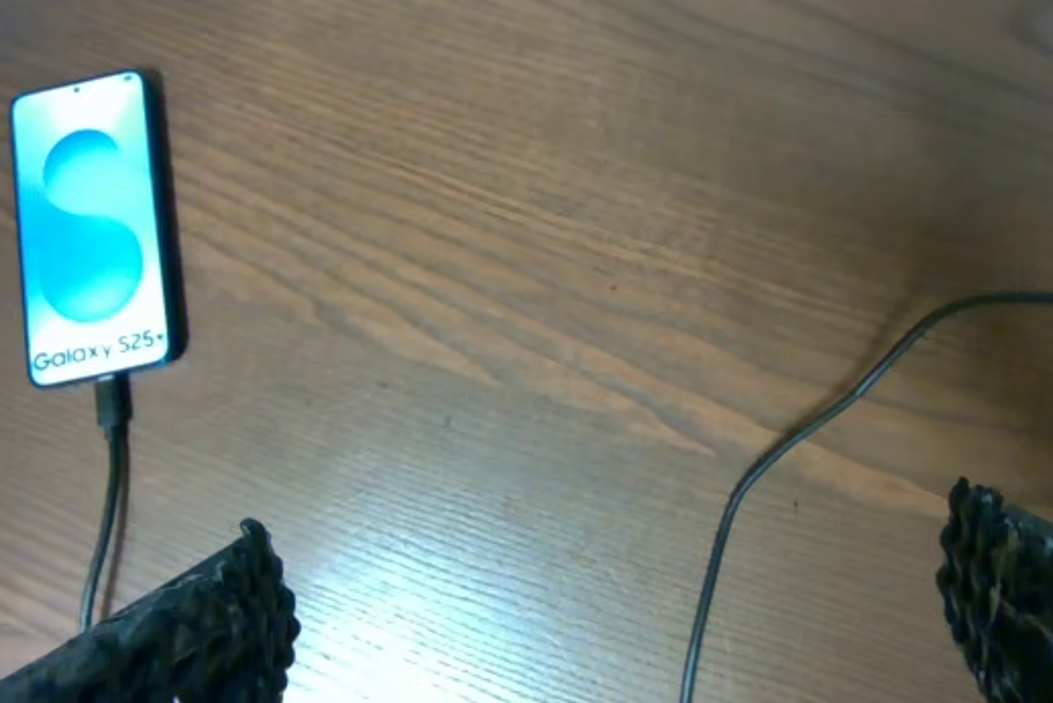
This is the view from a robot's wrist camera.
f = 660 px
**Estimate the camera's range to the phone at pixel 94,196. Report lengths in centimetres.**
Roughly 33.1 cm from the viewpoint.

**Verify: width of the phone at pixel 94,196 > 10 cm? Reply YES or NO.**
NO.

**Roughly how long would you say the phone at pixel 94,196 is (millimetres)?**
Around 154 mm long.

